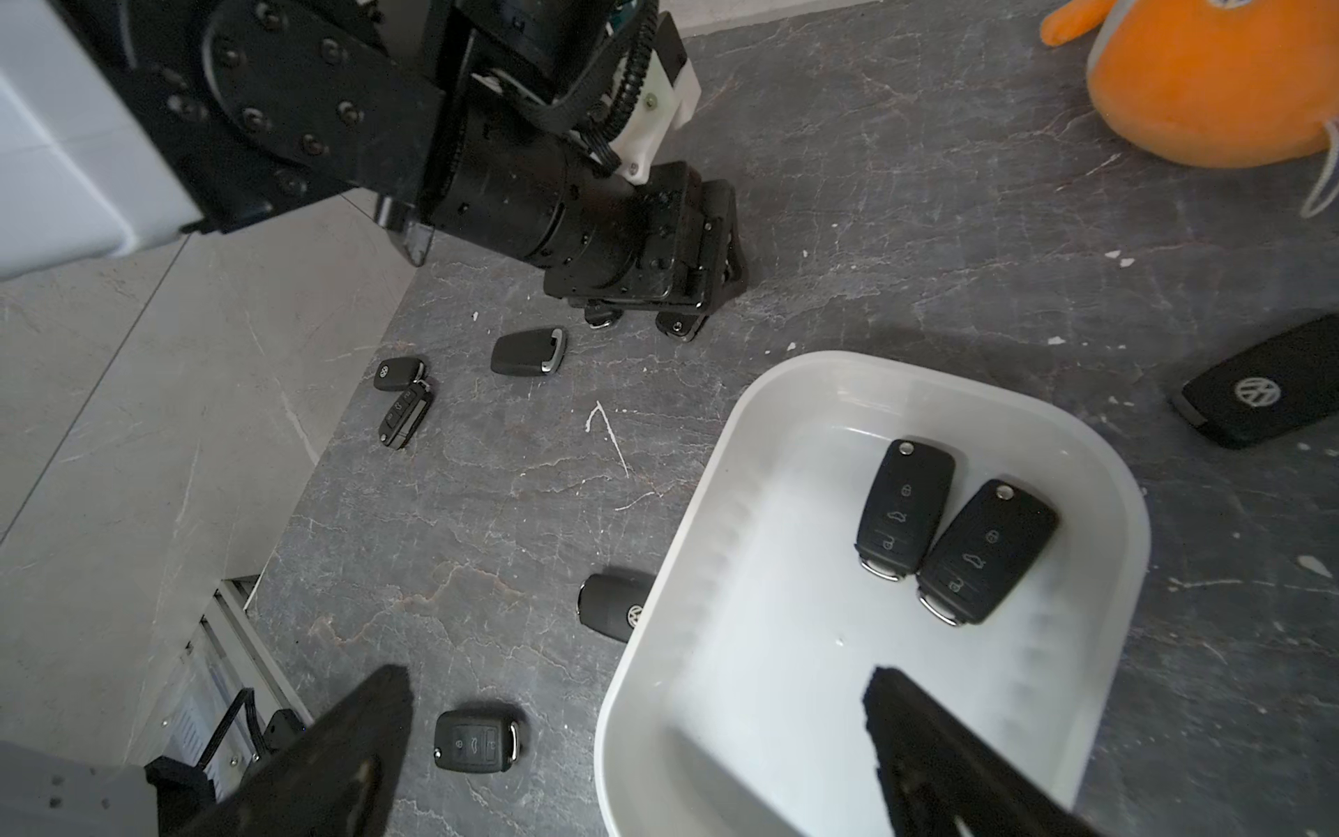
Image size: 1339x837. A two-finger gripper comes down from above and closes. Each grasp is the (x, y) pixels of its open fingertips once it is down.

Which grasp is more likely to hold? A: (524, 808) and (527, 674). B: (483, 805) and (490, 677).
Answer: B

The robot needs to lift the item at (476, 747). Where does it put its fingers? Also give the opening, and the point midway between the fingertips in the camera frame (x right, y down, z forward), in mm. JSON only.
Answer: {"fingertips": [[481, 790], [485, 691]], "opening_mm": 55, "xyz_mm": [-112, 209, 328]}

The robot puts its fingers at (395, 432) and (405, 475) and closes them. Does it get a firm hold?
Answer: No

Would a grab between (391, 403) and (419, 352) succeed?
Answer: Yes

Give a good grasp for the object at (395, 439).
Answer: [[390, 455], [430, 375]]

